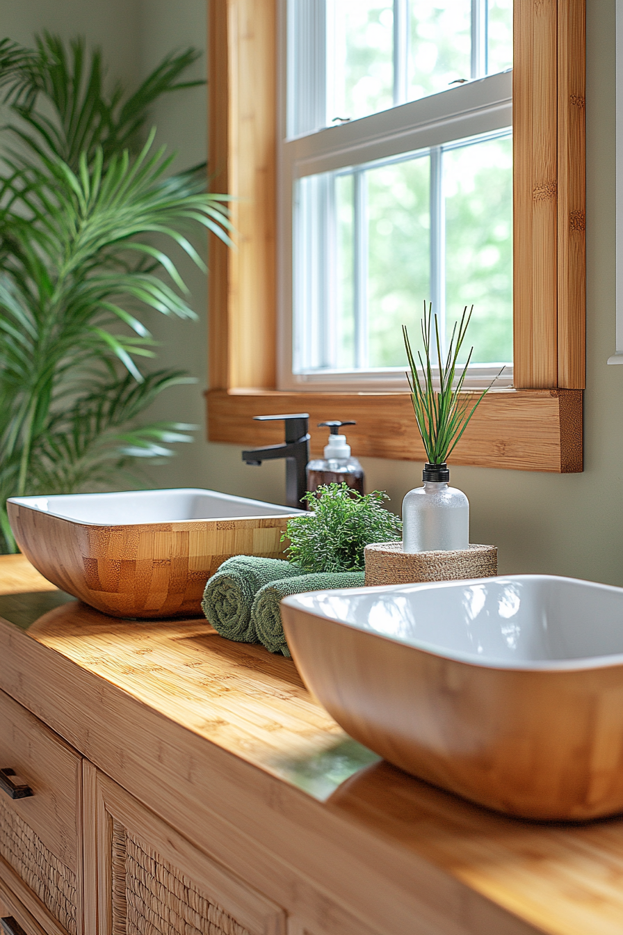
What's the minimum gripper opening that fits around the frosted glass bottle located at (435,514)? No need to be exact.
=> approx. 0.1m
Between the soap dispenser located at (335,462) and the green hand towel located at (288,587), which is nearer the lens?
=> the green hand towel
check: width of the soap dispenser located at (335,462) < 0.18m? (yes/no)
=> yes
